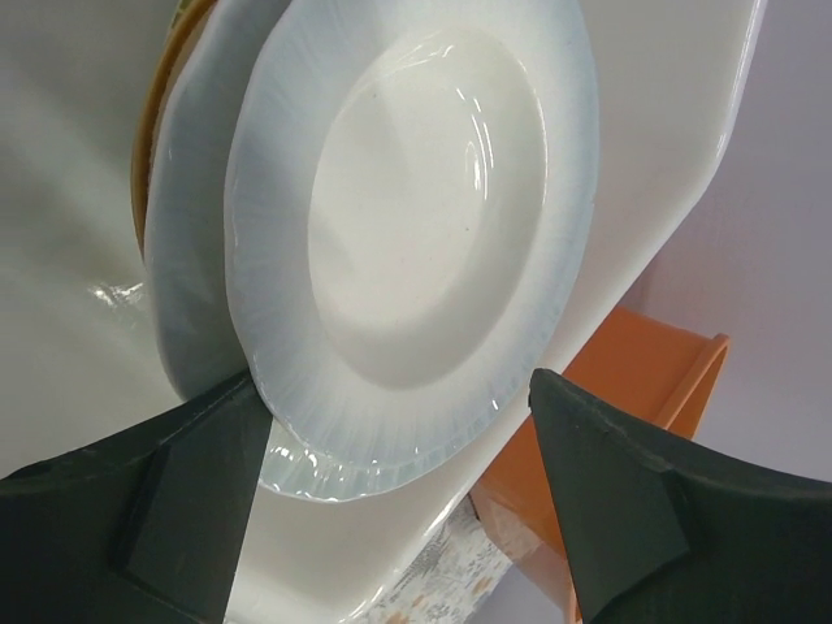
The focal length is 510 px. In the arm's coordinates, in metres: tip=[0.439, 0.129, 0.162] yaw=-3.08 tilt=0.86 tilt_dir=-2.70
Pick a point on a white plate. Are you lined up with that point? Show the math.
White plate: pixel (397, 304)
Spot straight below the gripper: (337, 338)
Offset right in the picture ≈ 0.038 m
Offset up in the picture ≈ -0.009 m, ignoring height (the point only appears above the landing spot because of the viewpoint)
Picture right, in the arm's axes = (cos(yaw), sin(yaw)) = (cos(-3.08), sin(-3.08)) = (-0.998, -0.062)
Picture up, in the arm's axes = (-sin(yaw), cos(yaw)) = (0.062, -0.998)
Move = offset right * picture right + offset up * picture up = 0.038 * (-0.998, -0.062) + (-0.009) * (0.062, -0.998) = (-0.038, 0.007) m
New position = tip + move = (0.439, 0.129) + (-0.038, 0.007) = (0.401, 0.136) m
Distance to move = sqrt((-0.038)^2 + 0.007^2) = 0.039 m
Lined up (within 0.02 m)? 0.039 >= 0.02, so no
